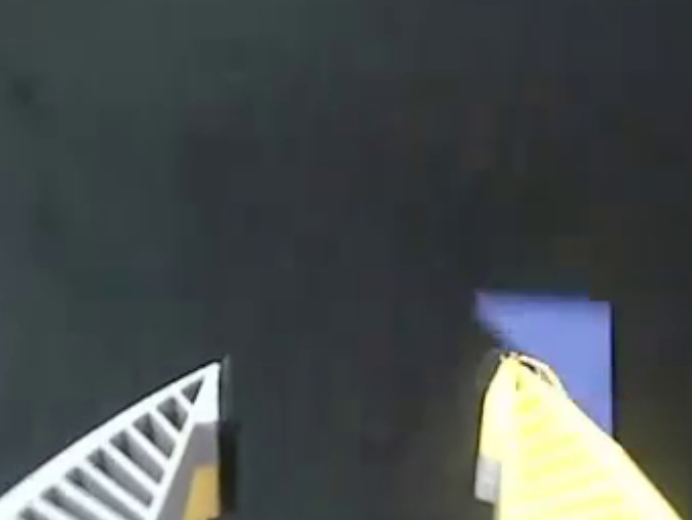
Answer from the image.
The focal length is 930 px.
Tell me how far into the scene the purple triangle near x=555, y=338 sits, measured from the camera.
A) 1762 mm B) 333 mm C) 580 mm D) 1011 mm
B) 333 mm

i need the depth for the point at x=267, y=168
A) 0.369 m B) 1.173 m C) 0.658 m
A) 0.369 m

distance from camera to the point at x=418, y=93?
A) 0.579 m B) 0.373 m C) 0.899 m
B) 0.373 m

